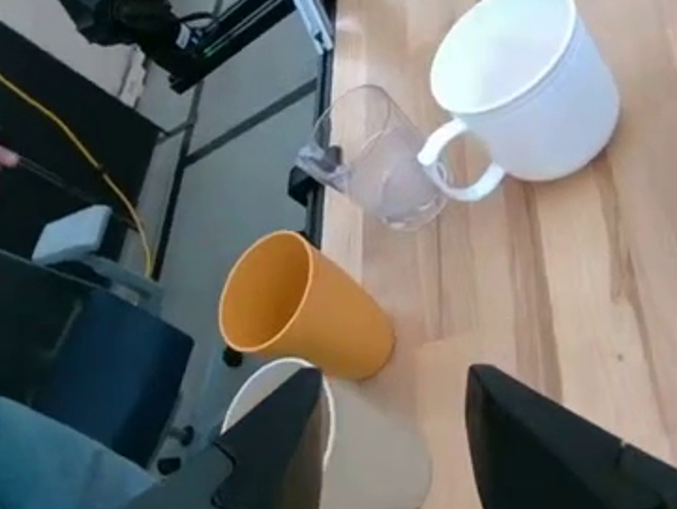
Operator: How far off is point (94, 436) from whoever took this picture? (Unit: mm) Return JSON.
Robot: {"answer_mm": 1196}
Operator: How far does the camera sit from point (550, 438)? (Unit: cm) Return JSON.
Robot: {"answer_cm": 7.4}
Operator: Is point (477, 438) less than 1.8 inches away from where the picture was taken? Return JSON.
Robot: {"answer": false}
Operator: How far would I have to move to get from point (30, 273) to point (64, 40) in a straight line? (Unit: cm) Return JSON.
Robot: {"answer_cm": 226.2}
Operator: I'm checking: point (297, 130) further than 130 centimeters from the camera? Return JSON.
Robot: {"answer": true}
